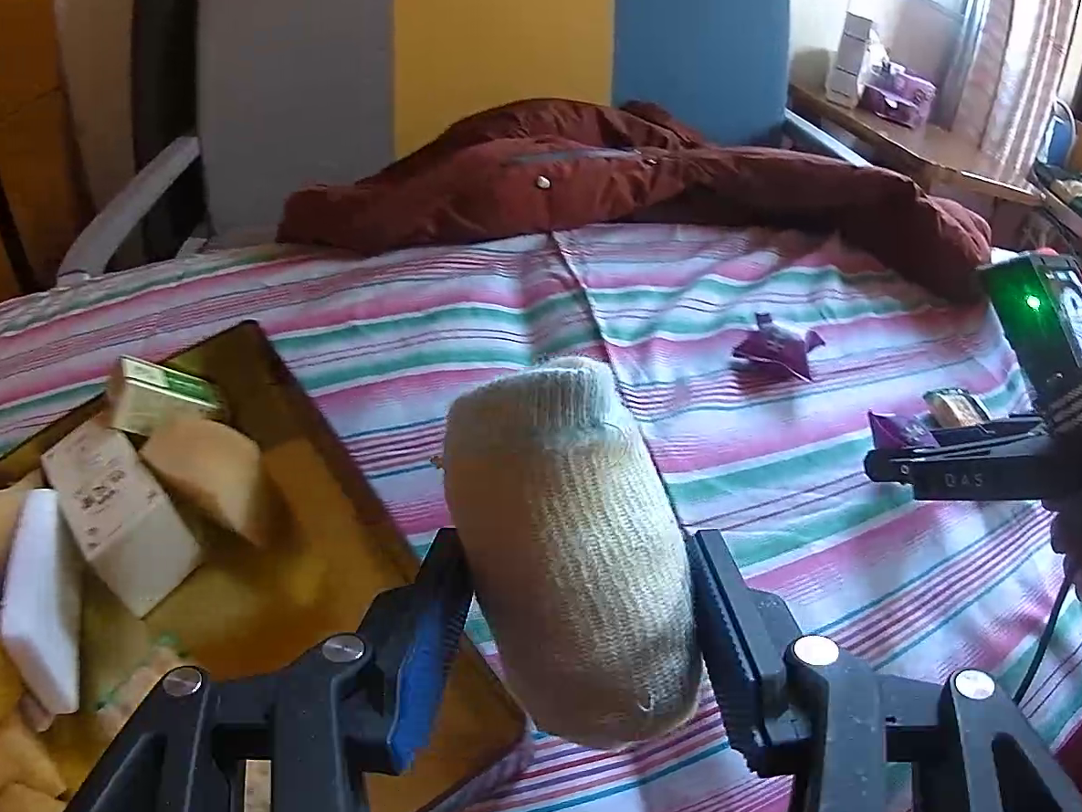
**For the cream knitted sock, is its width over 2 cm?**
yes

